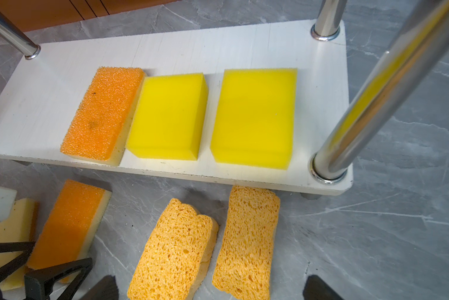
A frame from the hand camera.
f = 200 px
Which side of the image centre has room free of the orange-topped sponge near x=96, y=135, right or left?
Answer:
Right.
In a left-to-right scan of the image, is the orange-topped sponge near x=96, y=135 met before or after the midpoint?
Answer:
Before.
